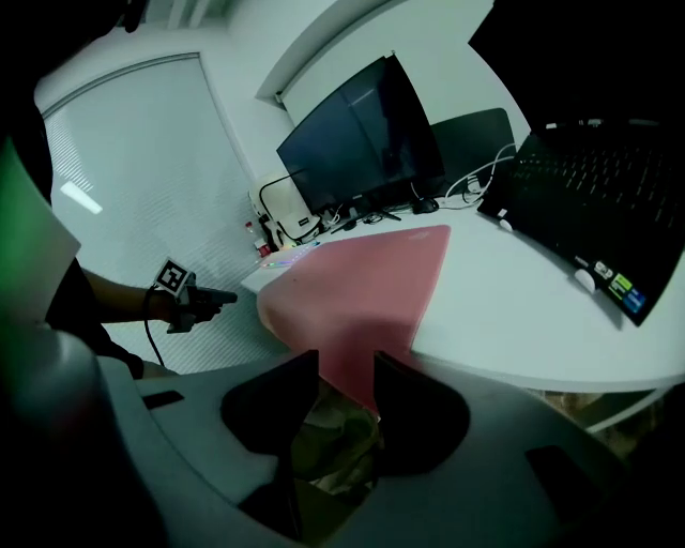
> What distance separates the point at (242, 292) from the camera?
74.5 cm
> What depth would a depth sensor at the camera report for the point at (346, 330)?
19.6 cm
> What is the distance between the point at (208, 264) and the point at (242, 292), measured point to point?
21.7 cm
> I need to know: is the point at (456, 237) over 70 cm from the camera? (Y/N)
N
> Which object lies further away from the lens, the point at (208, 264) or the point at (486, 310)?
the point at (208, 264)
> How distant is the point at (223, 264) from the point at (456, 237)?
90.2 cm
